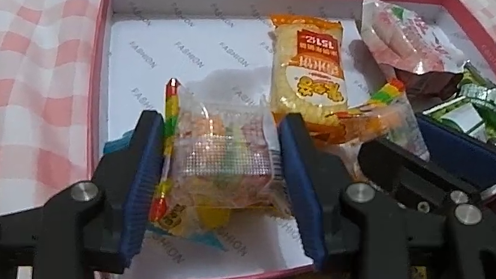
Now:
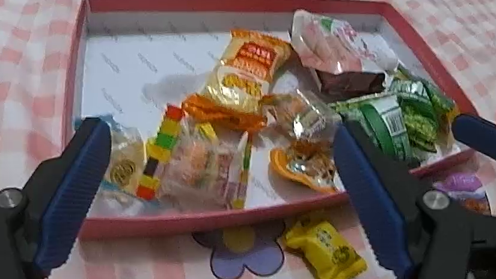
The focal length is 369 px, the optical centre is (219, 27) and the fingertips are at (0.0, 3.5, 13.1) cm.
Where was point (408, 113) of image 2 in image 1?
[487, 122]
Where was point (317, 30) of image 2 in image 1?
[391, 20]
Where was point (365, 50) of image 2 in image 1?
[438, 46]
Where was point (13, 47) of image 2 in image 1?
[19, 32]
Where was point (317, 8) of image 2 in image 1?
out of view
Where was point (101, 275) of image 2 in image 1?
out of view
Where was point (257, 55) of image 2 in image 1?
[319, 46]
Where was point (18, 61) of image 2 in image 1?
[25, 49]
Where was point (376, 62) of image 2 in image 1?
[452, 60]
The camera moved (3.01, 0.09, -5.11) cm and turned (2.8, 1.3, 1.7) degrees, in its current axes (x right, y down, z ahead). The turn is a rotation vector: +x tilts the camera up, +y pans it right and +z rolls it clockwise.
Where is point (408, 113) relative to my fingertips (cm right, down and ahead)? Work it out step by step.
Match in image 1: (487, 122)
Lens distortion: too large to triangulate
Estimated depth ≈ 22.9 cm
Right of the camera ≈ 13.3 cm
Down from the camera ≈ 6.1 cm
From the fingertips = (right, down, depth) − fingertips = (13.3, 6.1, 22.9) − (0.0, 3.5, 13.1) = (13.3, 2.6, 9.8) cm
Between the fingers? no
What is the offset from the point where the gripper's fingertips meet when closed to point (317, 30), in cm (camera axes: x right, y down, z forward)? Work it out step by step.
Match in image 1: (391, 20)
Lens distortion: too large to triangulate
Estimated depth ≈ 26.4 cm
Right of the camera ≈ 7.2 cm
Down from the camera ≈ 0.2 cm
From the fingertips = (right, down, depth) − fingertips = (7.2, 0.2, 26.4) − (0.0, 3.5, 13.1) = (7.2, -3.3, 13.3) cm
Between the fingers? no
